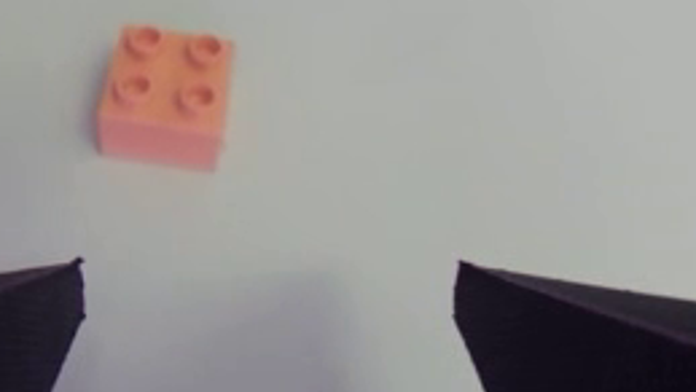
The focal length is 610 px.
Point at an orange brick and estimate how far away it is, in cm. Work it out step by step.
Position in the image: (167, 84)
Opposite edges: (154, 163), (174, 33)
Size in pixels = √((174 − 154)² + (163 − 33)²) = 132 px
Actual size ≈ 3.5 cm
Depth = focal length × actual size ÷ size in pixels = 610 × 3.5 ÷ 132 = 16.2 cm
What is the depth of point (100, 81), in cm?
17.2
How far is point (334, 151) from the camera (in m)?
0.17
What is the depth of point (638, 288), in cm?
16.8
